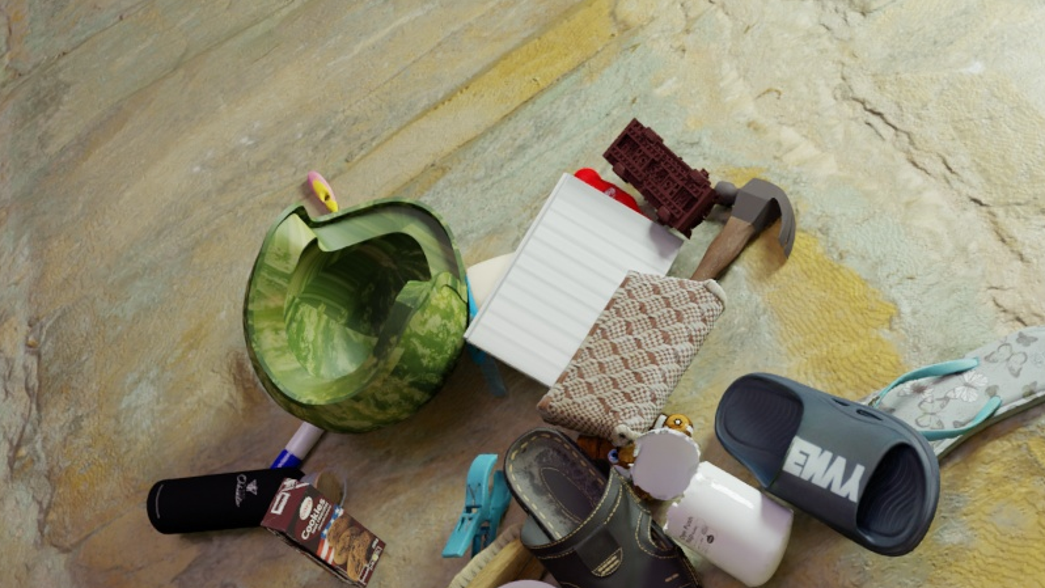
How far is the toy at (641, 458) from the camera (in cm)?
114.3
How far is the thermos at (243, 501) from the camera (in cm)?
128.3
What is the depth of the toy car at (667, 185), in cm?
127.8
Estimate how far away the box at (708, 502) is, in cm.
105.6
